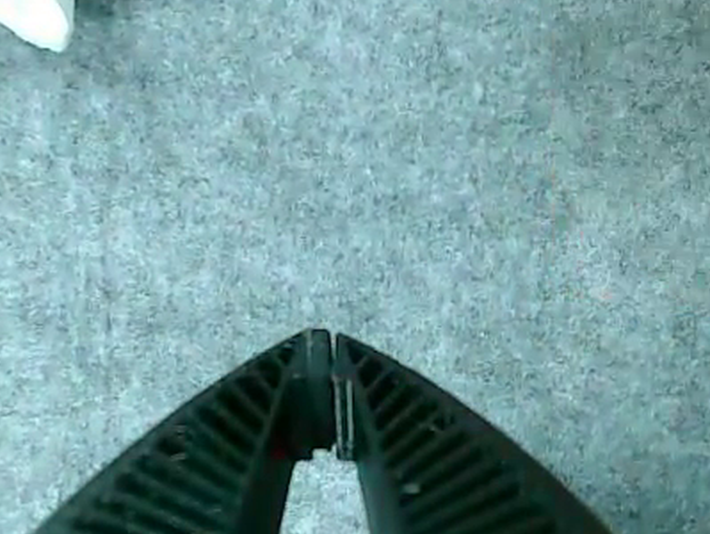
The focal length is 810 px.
Query: Please report the distance between the lens and the surface at (169, 531).
Result: Roughly 0.090 m.
Query: Camera distance of the surface at (687, 296)?
Result: I'd say 0.221 m.
Query: What depth would a depth sensor at the camera report for the surface at (698, 161)?
Result: Its depth is about 0.210 m.
Query: Find the distance between the surface at (616, 121) and the camera.
Result: 0.208 m, roughly.
Query: Give me the depth of the surface at (479, 294).
Result: The camera is 0.222 m from the surface at (479, 294).
Query: what is distance between the surface at (141, 95) and the surface at (616, 121)
Result: 0.124 m
